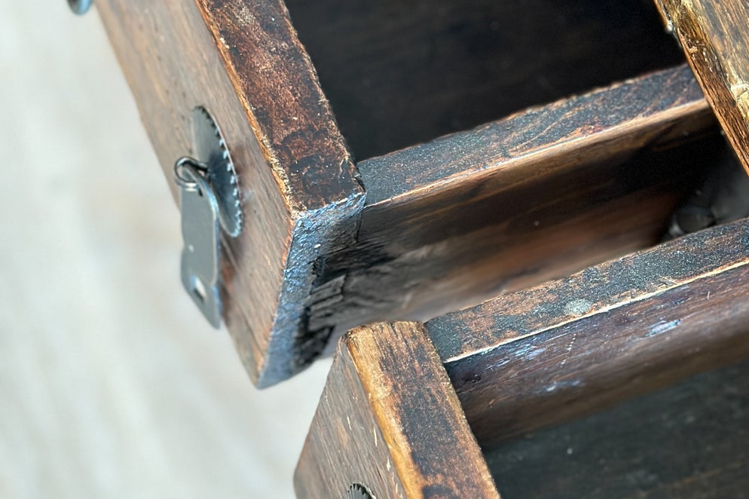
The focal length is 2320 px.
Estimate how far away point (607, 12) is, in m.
0.834
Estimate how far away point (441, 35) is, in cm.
81.8
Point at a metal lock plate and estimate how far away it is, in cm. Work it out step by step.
Position in the image: (206, 212)
Edges: (206, 110), (206, 319)
Size in the image = 319 - 110 = 209 px
Actual size: about 6.1 cm
Depth = focal length * actual size / size in the image = 2320 * 6.1 / 209 = 67.7 cm
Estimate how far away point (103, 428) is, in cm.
86.1
